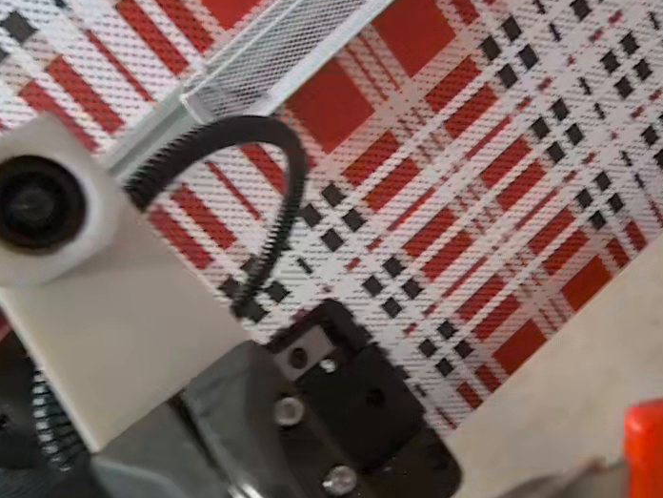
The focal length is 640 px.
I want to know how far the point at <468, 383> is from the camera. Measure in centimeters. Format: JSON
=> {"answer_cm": 78.2}
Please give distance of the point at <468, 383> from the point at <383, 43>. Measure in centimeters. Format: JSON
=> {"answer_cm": 38.8}
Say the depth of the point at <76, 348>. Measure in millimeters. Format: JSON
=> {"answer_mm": 183}
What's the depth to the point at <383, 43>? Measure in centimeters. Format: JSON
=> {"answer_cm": 68.2}
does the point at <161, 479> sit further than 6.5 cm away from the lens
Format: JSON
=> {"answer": true}
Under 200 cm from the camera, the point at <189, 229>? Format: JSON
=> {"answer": true}
